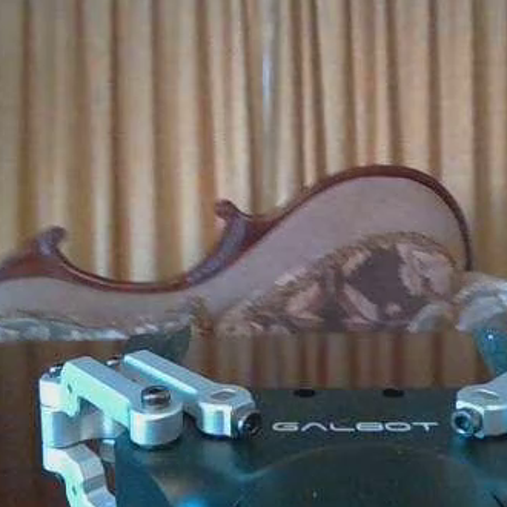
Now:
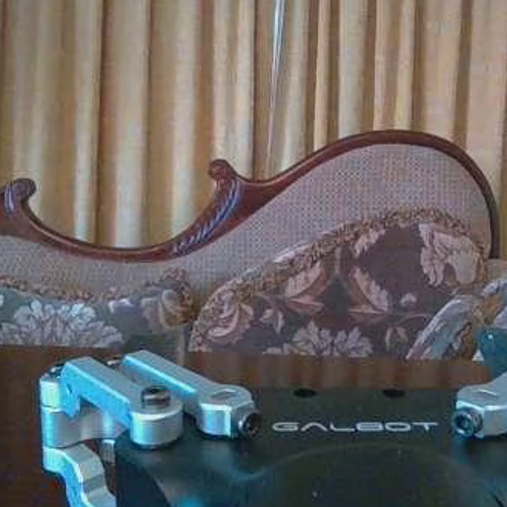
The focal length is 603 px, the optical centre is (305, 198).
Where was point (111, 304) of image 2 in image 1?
[139, 330]
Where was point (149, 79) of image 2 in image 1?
[157, 131]
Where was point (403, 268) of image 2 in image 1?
[387, 283]
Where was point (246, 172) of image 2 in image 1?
[248, 209]
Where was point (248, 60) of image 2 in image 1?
[243, 110]
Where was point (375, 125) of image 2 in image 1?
[359, 161]
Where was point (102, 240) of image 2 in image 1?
[122, 277]
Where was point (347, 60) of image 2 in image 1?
[331, 104]
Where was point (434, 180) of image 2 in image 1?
[410, 206]
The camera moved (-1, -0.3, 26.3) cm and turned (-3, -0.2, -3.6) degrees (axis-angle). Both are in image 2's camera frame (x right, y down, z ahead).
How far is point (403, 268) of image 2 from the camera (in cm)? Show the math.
Same point in image 1: (387, 283)
Lens distortion: small
With the camera's turn undone = (387, 283) rotated by (3, 0.2, 3.6) degrees = (384, 256)
Shift in x = 384 - 403 = -19 px
Pixels from centre = 384 - 305 = 79 px
Depth = (focal length × move right - pixels from centre × move ahead) / shift = (603 × (-1) - 79 × 26.3) / (-19) = (-603 - 2077.7) / (-19) = -2680.7 / (-19) = 141.1 cm
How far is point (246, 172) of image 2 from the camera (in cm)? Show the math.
Same point in image 1: (248, 209)
Lens distortion: small
With the camera's turn undone = (248, 209) rotated by (3, 0.2, 3.6) degrees = (251, 174)
Shift in x = 251 - 246 = 5 px, too small to triangulate
Estimated depth ≈ 218.5 cm
